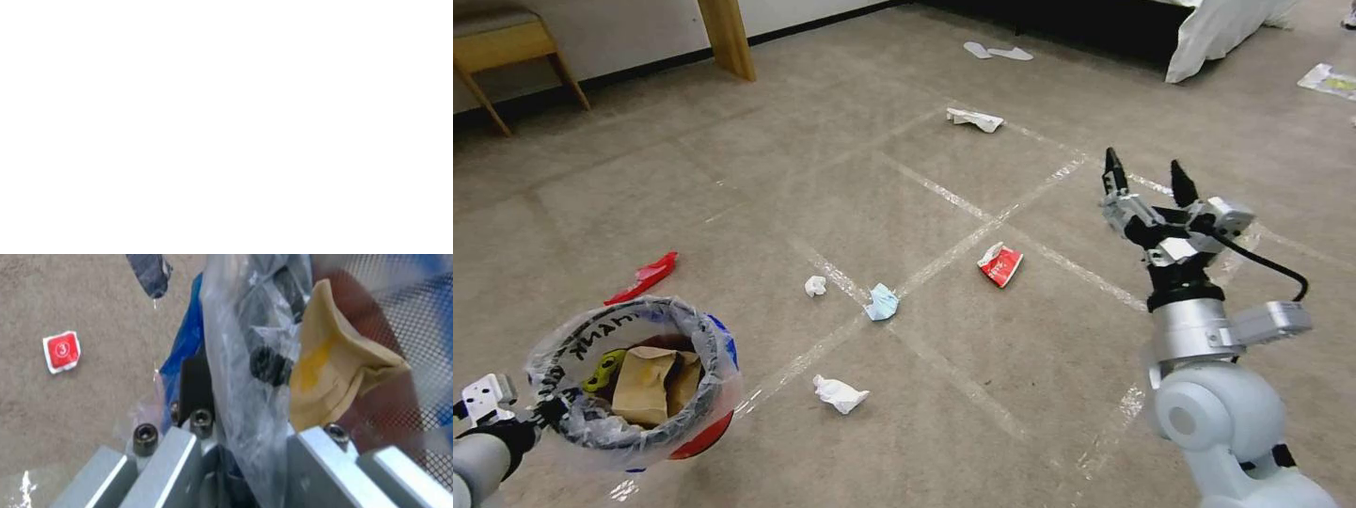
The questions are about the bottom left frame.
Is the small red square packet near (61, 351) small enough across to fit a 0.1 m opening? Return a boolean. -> true
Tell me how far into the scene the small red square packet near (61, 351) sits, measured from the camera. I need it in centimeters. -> I'd say 40.7 cm.
